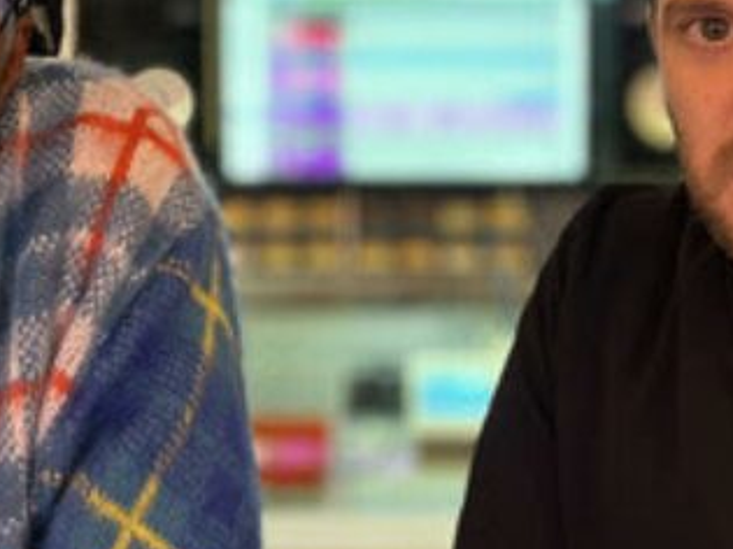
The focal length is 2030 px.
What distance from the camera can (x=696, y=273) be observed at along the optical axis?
3.90ft

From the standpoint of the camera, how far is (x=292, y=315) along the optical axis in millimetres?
2480

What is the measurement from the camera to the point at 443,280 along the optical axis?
2.45m

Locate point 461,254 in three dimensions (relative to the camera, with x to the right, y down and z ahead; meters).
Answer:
(0.12, -0.02, 2.45)

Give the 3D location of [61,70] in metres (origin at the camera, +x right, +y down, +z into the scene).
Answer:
(-0.18, -0.12, 1.22)

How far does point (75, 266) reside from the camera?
3.77ft

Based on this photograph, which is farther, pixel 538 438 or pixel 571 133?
pixel 571 133

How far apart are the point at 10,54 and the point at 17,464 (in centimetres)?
23

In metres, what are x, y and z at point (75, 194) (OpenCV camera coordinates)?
(-0.17, -0.05, 1.16)

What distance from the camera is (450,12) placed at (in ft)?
8.07

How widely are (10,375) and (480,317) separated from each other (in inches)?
54.3

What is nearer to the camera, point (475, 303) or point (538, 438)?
point (538, 438)

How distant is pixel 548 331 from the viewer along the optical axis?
1215 mm

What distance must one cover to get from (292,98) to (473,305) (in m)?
0.33

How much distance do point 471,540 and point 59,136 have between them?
34cm

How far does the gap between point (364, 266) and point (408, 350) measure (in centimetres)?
12

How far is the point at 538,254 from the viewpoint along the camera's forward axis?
8.07ft

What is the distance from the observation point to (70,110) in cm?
120

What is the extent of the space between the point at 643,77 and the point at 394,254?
0.37 m

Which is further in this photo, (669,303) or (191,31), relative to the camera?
(191,31)

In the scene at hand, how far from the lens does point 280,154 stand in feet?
8.09
